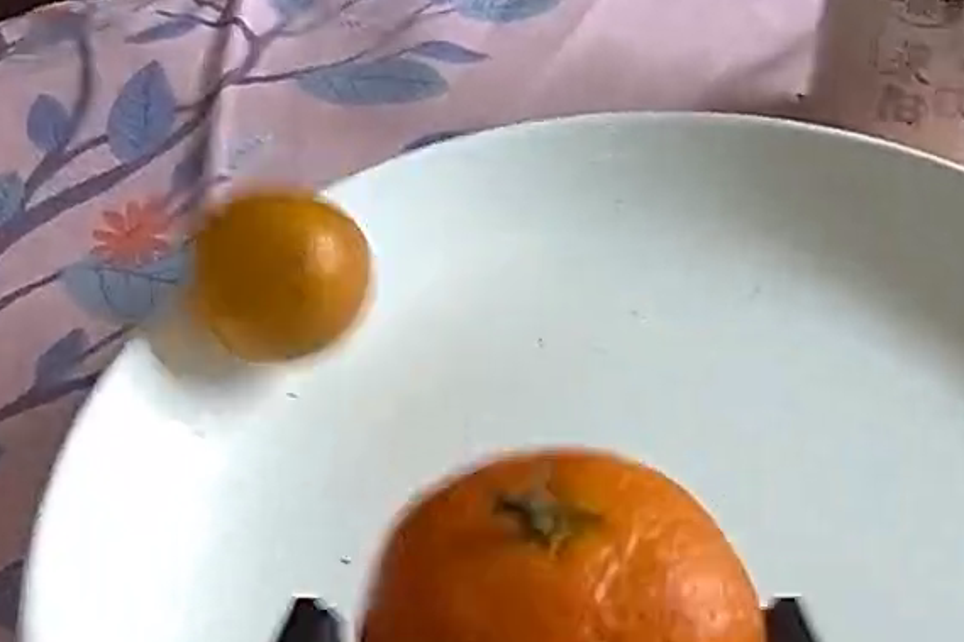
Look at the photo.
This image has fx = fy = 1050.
Q1. Can you estimate how wide the smaller orange fruit located at (280, 268) actually is (cm)? Use a full sentence.
A1. The width of the smaller orange fruit located at (280, 268) is 3.6 cm.

Q2. Checking: how far is the drink can located at (929, 0) from my camera right now (cm)? Use a full sentence.
A2. The camera is separated from the drink can located at (929, 0) by 25.8 cm.

Q3. Say the depth of the smaller orange fruit located at (280, 268). I need it in cm. Use a full sentence.
A3. The distance between the lens and the smaller orange fruit located at (280, 268) is 19.8 cm.

